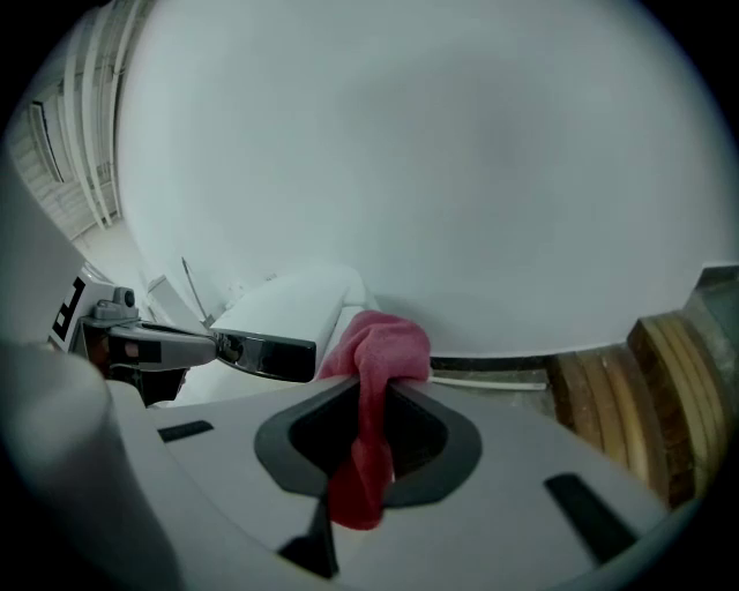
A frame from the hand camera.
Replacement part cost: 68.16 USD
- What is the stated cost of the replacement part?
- 68.16 USD
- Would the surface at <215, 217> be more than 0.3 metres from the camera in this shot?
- yes
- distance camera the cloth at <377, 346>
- 0.104 metres
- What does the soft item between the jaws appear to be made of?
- It appears to be made of fabric.
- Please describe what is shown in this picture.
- A wide-angle view shows a gripper holding a reddish-pink cloth near a plain pale wall, with another robotic gripper visible on the left and curved brown and tan layered shapes on the right.
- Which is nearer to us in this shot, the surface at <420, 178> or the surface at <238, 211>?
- the surface at <420, 178>
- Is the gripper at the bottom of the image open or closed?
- The gripper is closed on the item it is holding.
